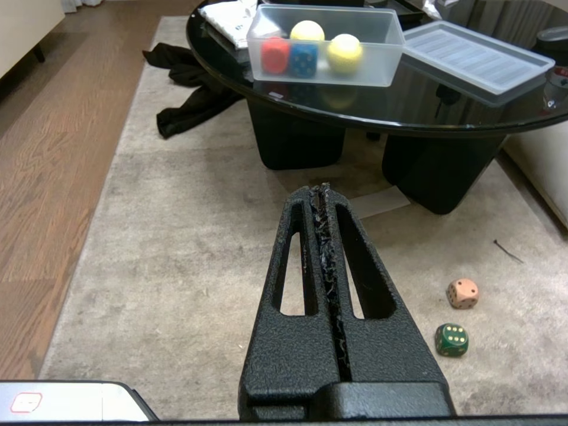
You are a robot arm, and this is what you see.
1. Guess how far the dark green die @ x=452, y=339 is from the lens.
72.2 centimeters
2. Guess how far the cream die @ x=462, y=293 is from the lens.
80.2 centimeters
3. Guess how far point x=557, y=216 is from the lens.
98.5 centimeters
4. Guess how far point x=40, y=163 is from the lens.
116.4 centimeters
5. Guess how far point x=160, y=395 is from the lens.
69.1 centimeters
